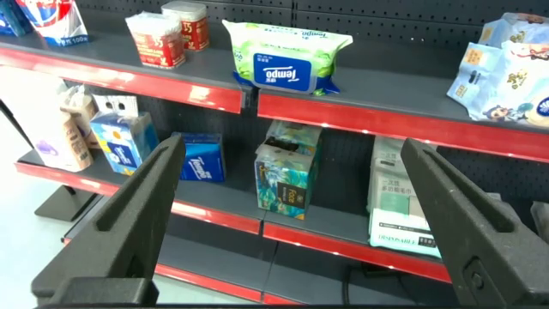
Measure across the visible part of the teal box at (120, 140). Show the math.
Actual span ~ 15.8 cm
Opposite edges: (103, 149), (152, 125)
Apparent span = sqrt((152 - 103)**2 + (149 - 125)**2) = 55 px
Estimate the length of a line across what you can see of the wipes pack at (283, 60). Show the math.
Actual span ~ 9.6 cm
Opposite edges: (280, 89), (288, 27)
Apparent span = sqrt((288 - 280)**2 + (89 - 27)**2) = 63 px
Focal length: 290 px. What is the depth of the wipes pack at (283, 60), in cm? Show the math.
Depth = focal length * actual span / apparent span = 290 * 9.6 / 63 = 44.2 cm
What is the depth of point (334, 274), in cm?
100.9
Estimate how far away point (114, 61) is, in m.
0.558
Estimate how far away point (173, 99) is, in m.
0.539
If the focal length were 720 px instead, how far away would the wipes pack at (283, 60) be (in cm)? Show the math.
Depth = focal length * actual span / apparent span = 720 * 9.6 / 63 = 109.7 cm
